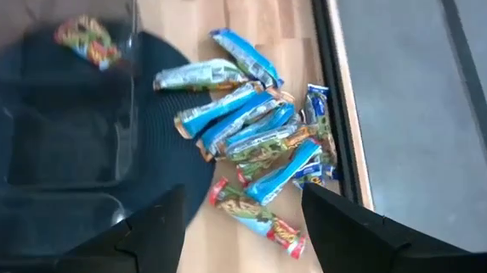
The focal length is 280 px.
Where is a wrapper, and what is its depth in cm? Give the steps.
Pixel: (229, 199)
Edges: (213, 187), (302, 250)
Span in the image = √((302 − 213)² + (250 − 187)²) = 109 px
Real span ≈ 13.4 cm
Depth = focal length × real span ÷ span in the image = 280 × 13.4 ÷ 109 = 34.4 cm
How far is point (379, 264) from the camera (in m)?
0.064
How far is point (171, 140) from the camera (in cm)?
37.7
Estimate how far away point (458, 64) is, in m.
1.387
